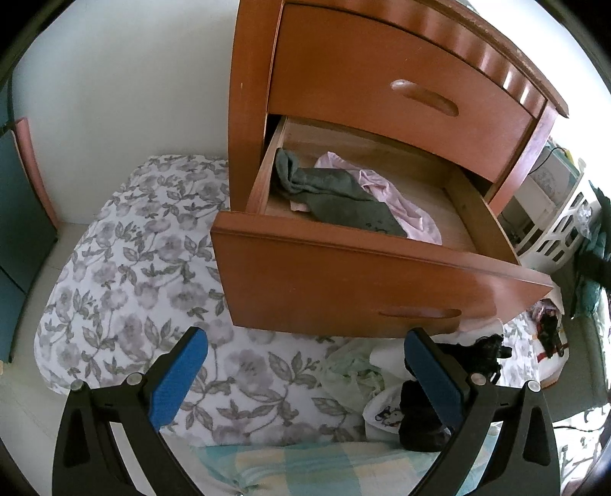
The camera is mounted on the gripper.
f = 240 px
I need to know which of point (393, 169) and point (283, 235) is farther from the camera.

Point (393, 169).

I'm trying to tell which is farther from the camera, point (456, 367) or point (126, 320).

Point (126, 320).

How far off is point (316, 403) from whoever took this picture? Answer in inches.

12.1 inches.

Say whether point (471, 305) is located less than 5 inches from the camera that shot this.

No.

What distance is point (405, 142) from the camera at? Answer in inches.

10.4 inches.

